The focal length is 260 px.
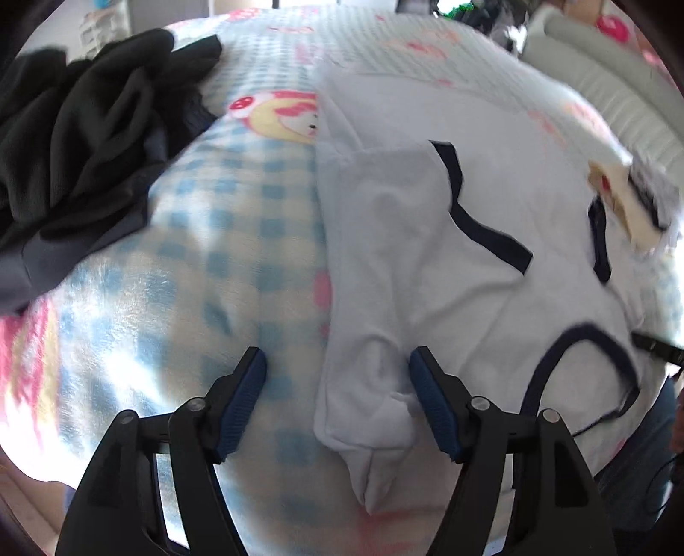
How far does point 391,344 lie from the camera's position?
0.10m

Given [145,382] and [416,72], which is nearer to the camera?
[145,382]

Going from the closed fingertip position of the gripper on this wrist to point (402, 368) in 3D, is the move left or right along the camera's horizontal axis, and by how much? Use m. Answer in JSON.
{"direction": "right", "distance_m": 0.028}

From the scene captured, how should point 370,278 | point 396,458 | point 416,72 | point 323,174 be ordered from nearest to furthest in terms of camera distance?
point 396,458, point 370,278, point 323,174, point 416,72

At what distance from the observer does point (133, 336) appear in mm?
90

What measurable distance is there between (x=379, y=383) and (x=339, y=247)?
0.210 feet

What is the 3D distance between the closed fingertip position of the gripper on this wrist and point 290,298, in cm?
3.7

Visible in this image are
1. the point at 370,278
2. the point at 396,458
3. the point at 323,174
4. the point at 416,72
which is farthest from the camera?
the point at 416,72

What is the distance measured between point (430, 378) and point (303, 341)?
5.4 cm

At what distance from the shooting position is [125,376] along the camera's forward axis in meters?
0.08

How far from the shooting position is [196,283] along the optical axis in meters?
0.11

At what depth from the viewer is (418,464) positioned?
0.300ft

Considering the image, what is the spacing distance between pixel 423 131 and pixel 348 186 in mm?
153

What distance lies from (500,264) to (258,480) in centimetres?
16.2

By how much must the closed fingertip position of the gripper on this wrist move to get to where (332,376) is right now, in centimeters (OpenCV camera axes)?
(-0.1, 0.0, -3.1)

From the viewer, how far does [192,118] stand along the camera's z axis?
184 millimetres

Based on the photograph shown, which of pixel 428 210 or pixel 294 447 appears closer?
pixel 294 447

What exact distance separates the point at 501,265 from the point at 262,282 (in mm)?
131

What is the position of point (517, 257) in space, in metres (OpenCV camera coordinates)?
(0.111, -0.017, 0.133)

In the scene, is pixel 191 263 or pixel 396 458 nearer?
pixel 396 458

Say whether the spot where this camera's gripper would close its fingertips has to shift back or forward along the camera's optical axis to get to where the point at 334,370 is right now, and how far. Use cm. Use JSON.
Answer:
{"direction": "back", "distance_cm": 3.0}

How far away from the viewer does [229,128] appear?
0.20 metres

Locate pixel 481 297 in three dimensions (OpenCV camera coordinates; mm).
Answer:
(76, 6, 123)

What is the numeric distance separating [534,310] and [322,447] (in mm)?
141

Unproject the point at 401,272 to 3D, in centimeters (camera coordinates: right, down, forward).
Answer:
(3.0, -0.6, 11.9)

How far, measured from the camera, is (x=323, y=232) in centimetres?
14.2

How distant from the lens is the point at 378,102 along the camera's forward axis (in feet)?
0.79
